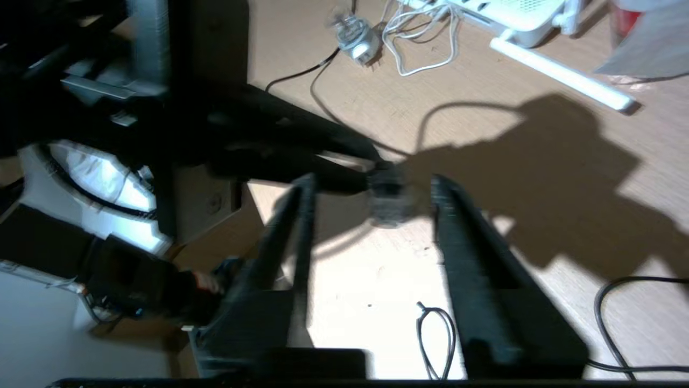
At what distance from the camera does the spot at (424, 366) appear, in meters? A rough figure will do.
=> Its depth is about 0.35 meters.
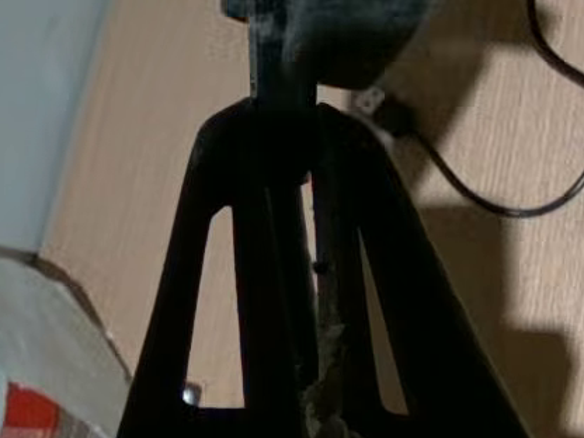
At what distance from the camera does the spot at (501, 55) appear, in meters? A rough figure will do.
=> Its depth is about 0.42 meters.
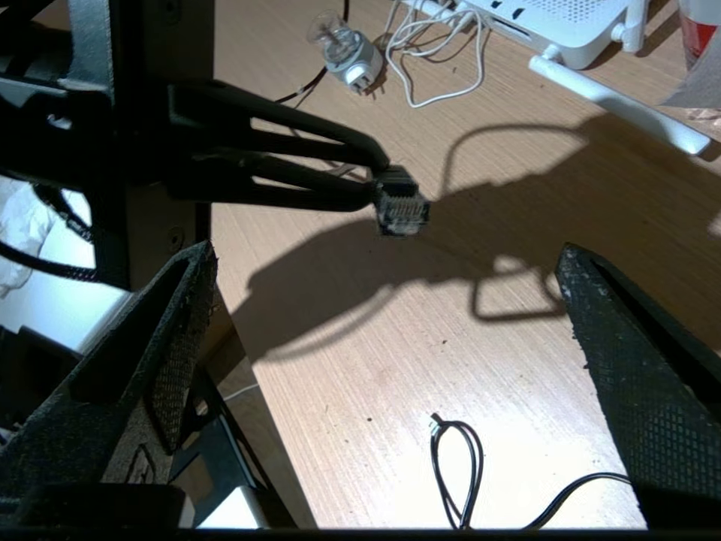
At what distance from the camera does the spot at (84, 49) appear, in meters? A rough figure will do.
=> Its depth is about 0.14 meters.
